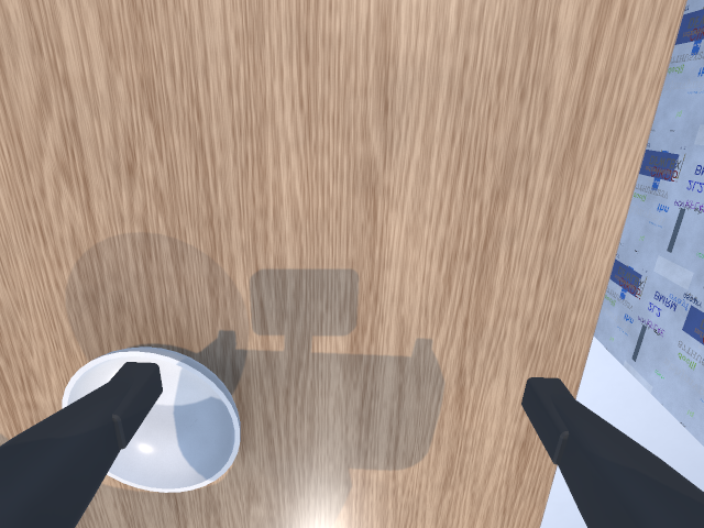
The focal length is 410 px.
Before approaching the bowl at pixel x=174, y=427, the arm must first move 111 millimetres left and 121 millimetres down.
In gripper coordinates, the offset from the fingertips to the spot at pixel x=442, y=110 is 44 millimetres right, 67 millimetres up and 113 millimetres forward.
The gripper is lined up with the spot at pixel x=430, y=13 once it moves 36 millimetres right and 106 millimetres up.
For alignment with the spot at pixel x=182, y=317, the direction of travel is left.
